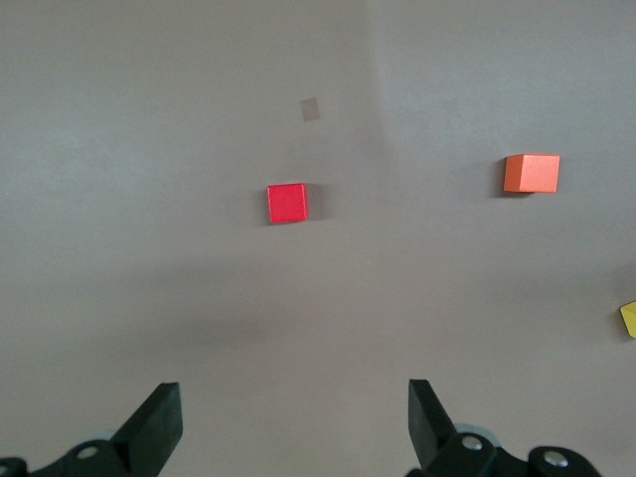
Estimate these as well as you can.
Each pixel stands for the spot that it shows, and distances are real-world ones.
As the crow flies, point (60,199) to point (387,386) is fifty-six centimetres.
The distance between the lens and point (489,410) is sixty centimetres.
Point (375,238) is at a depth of fifty-six centimetres.
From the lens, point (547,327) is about fifty-eight centimetres away.
